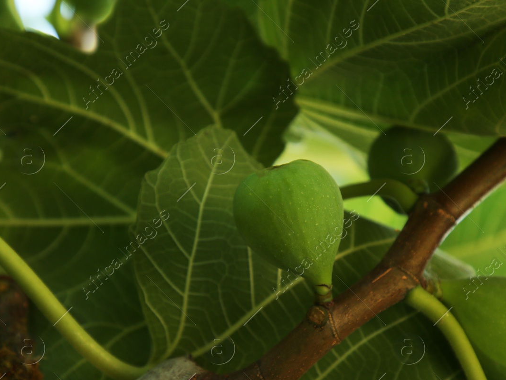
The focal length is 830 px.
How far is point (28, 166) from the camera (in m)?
0.329
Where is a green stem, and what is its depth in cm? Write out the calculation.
Pixel: (383, 191)
Opposite edges: (340, 187), (418, 196)
Size in pixels = √((418 - 340)² + (196 - 187)²) = 79 px
Actual size ≈ 2.8 cm
Depth = focal length × actual size / size in pixels = 830 × 2.8 / 79 = 29.4 cm
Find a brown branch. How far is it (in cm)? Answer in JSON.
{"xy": [330, 317], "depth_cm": 25.5}
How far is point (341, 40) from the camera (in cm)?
29.9
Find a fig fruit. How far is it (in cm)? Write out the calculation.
Pixel: (293, 219)
Opposite edges: (264, 169), (331, 286)
Size in pixels = √((331 - 264)² + (286 - 169)²) = 135 px
Actual size ≈ 3.9 cm
Depth = focal length × actual size / size in pixels = 830 × 3.9 / 135 = 24.0 cm
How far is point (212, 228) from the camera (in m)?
0.279
